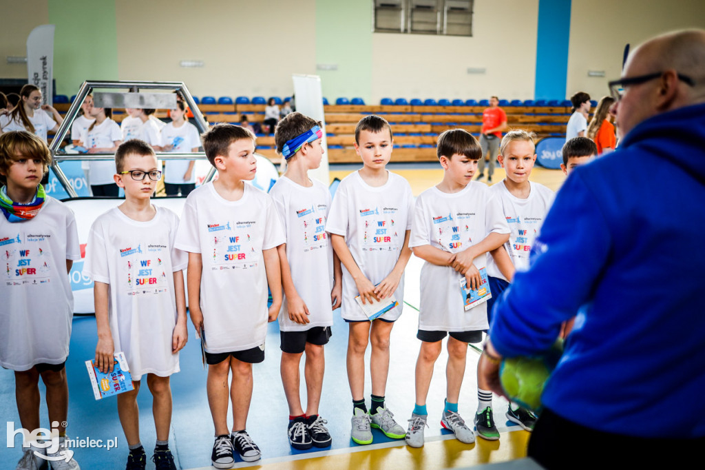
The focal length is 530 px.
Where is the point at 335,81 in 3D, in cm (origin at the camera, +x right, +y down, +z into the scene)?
(-60, -541, 1867)

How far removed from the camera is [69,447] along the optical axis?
8.79ft

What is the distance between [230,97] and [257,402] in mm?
15848

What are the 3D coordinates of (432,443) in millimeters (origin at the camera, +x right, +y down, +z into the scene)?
(416, 1090, 2764)

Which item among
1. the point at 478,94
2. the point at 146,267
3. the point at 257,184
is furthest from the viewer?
the point at 478,94

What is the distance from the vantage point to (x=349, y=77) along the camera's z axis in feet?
61.4

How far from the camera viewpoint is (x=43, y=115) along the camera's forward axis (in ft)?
24.0

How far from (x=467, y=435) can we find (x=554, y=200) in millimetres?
2084

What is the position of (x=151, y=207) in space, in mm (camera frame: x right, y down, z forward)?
(-988, -134, 2602)

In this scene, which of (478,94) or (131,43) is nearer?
(131,43)

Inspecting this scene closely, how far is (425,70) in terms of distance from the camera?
19.1 metres

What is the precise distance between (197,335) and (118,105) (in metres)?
2.84

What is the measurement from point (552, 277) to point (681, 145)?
329 mm

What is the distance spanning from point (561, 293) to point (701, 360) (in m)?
0.30

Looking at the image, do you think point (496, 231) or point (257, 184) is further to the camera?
point (257, 184)

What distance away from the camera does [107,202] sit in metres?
4.62

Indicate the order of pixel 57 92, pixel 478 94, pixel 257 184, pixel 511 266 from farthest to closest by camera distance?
pixel 478 94 → pixel 57 92 → pixel 257 184 → pixel 511 266

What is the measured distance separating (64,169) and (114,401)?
17.6 feet

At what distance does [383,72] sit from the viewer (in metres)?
18.9

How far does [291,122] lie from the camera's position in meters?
2.92

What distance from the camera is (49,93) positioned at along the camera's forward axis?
10.4m

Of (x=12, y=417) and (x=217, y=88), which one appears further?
(x=217, y=88)

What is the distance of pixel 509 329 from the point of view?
1054 millimetres
